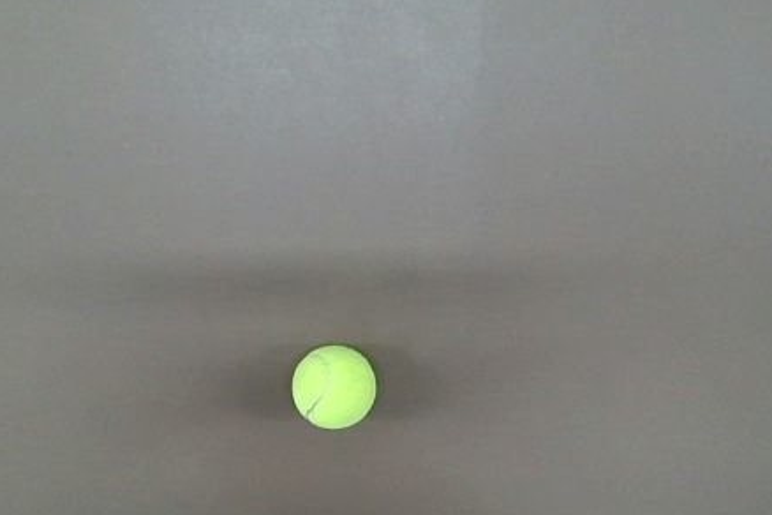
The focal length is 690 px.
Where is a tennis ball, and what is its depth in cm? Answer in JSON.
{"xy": [335, 381], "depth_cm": 50.1}
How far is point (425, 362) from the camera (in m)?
0.57
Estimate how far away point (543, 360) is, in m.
0.57
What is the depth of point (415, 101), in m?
0.52
